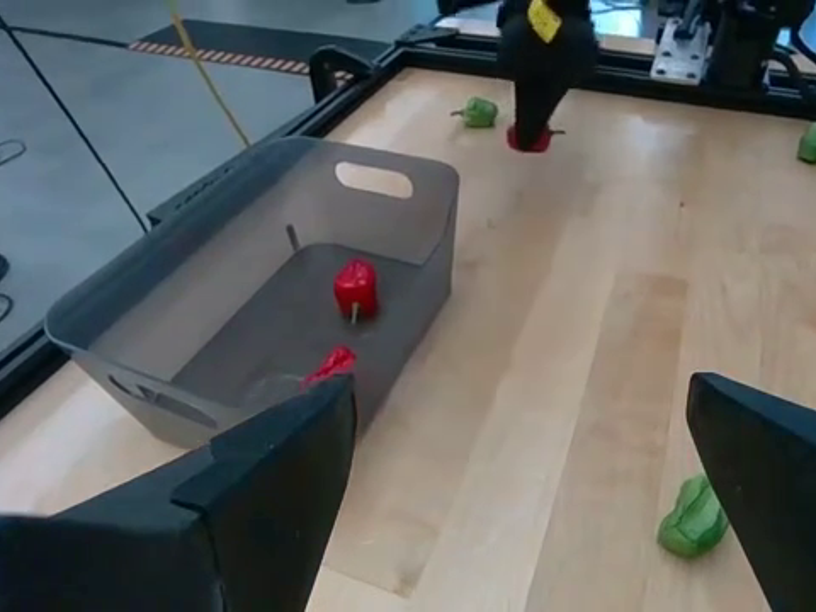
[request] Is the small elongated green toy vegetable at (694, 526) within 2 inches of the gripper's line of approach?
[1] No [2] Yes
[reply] [1]
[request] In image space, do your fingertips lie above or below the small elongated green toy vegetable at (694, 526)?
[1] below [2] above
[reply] [2]
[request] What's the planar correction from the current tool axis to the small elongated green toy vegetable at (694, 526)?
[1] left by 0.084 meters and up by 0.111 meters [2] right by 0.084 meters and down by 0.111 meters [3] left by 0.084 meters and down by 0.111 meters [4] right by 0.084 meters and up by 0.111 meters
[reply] [2]
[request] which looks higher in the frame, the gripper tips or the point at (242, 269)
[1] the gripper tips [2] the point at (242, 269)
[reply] [2]
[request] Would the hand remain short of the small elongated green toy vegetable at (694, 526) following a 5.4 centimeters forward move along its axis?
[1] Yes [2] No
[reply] [1]
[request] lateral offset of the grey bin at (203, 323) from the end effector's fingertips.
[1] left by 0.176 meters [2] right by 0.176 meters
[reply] [1]
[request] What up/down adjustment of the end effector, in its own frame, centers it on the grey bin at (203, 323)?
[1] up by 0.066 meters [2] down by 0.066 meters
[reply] [2]
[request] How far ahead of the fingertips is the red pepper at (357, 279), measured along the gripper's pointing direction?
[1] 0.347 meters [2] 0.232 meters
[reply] [2]
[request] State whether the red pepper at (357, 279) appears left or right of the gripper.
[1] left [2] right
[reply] [1]
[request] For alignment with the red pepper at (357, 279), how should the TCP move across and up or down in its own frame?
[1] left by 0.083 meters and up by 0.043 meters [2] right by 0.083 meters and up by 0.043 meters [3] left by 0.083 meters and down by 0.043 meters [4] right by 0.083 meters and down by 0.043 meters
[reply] [3]
